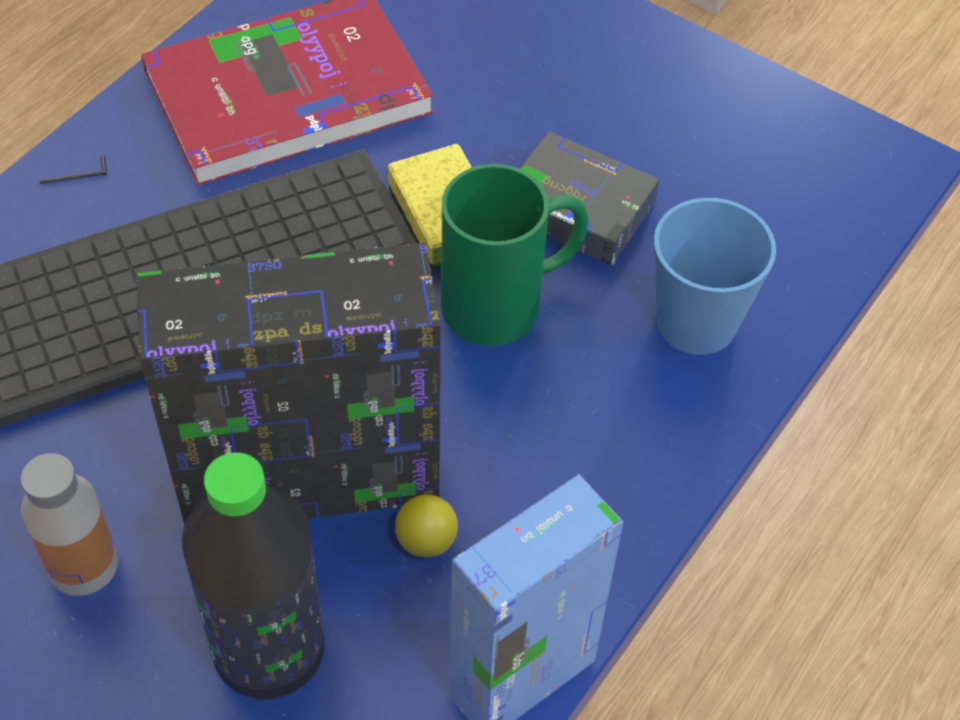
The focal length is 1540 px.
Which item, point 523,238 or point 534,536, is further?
point 523,238

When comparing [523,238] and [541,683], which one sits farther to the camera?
[523,238]

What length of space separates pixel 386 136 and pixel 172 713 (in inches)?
19.28

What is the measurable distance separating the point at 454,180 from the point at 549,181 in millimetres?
134

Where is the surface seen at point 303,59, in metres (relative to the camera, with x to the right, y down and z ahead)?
(-0.140, -0.239, 1.221)

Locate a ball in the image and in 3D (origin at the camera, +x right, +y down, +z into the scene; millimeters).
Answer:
(426, 526), at (-33, 104, 959)

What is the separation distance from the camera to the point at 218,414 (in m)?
0.89

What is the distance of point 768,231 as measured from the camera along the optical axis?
1.04m

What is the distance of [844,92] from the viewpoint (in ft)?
7.05

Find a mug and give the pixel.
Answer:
[499,272]

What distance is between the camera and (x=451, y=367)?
1075 millimetres

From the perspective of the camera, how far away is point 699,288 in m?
1.01

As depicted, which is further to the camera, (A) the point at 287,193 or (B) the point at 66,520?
(A) the point at 287,193

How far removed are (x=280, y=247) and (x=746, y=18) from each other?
1.31m

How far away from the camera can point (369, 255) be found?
2.885ft

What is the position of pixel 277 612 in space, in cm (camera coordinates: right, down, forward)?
(-11.1, 13.9, 84.3)

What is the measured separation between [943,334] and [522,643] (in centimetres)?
122.0

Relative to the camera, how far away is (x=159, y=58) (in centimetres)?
121.8

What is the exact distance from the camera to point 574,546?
0.80 meters
